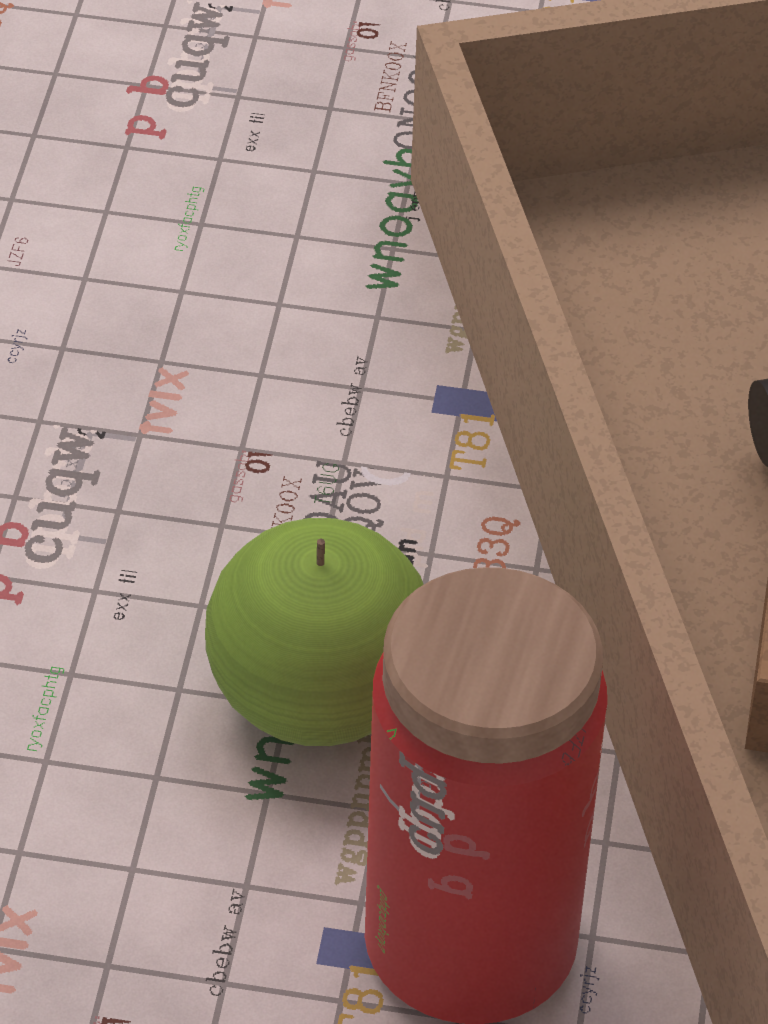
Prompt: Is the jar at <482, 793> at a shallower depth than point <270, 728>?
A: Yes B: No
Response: A

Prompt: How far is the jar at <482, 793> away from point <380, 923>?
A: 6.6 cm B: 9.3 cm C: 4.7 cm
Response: B

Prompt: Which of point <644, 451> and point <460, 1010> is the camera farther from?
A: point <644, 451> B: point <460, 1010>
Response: A

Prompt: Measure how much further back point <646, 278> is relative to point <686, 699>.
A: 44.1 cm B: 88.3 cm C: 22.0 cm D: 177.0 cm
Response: C

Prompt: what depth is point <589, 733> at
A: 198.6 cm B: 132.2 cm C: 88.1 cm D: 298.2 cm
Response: C

